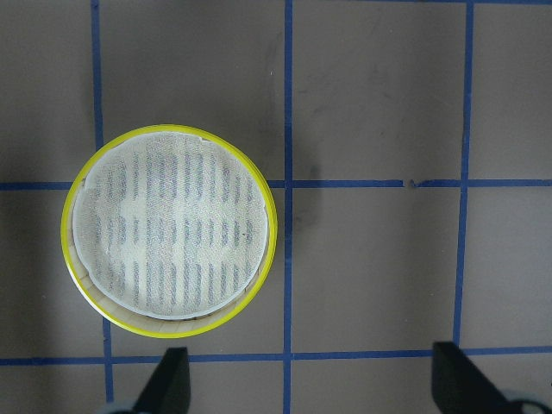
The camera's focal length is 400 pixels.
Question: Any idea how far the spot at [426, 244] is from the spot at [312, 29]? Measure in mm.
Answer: It's about 323 mm.

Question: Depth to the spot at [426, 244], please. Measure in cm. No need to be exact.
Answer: It's 55 cm away.

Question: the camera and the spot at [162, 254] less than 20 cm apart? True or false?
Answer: false

